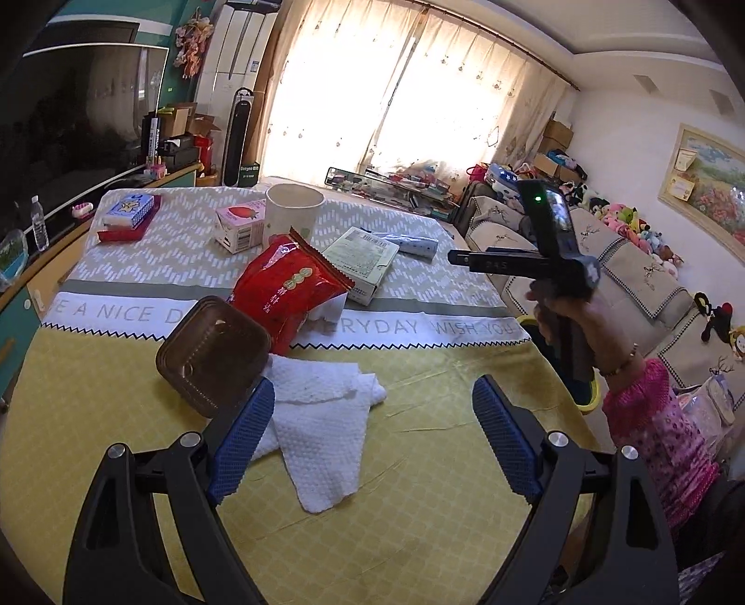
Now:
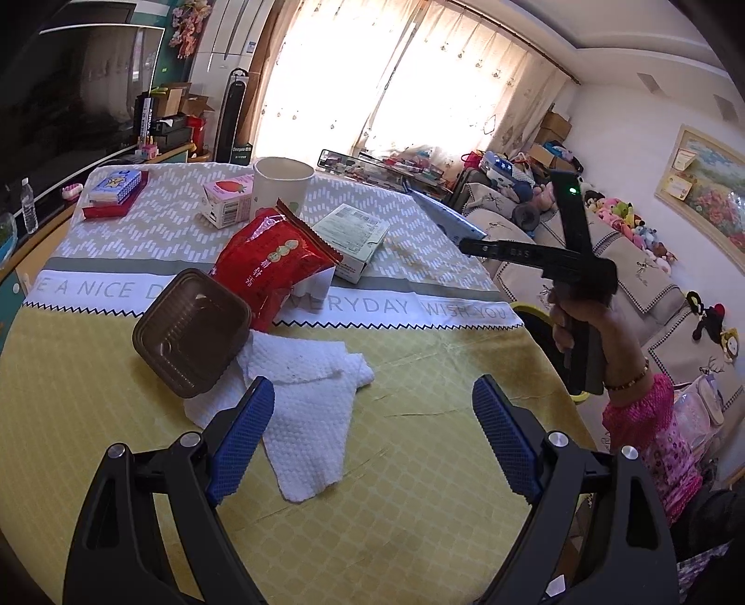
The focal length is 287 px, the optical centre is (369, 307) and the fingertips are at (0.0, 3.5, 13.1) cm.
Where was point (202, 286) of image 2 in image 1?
[221, 312]
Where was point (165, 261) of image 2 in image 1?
[182, 286]
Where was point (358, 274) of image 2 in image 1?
[369, 297]
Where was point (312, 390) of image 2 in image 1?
[329, 409]
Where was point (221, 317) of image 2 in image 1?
[241, 342]
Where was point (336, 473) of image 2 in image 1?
[352, 485]
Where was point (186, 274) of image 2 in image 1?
[206, 301]
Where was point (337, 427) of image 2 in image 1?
[353, 443]
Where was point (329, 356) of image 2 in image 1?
[343, 376]
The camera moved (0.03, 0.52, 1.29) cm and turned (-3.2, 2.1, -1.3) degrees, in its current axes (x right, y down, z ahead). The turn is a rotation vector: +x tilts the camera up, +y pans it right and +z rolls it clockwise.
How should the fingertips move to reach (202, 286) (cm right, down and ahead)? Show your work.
Same point in image 1: (221, 312)
Lens distortion: too large to triangulate
Estimated depth ≈ 16.8 cm
Right of the camera ≈ -11.2 cm
Down from the camera ≈ -1.3 cm
Offset = (right, down, depth) - fingertips = (-11.2, -1.3, 16.8) - (0.0, 3.5, 13.1) = (-11.2, -4.8, 3.7) cm
Between the fingers? no
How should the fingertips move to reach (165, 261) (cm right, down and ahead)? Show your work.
Same point in image 1: (182, 286)
Lens distortion: too large to triangulate
Estimated depth ≈ 22.3 cm
Right of the camera ≈ -19.7 cm
Down from the camera ≈ -4.4 cm
Offset = (right, down, depth) - fingertips = (-19.7, -4.4, 22.3) - (0.0, 3.5, 13.1) = (-19.7, -7.9, 9.2) cm
Between the fingers? no
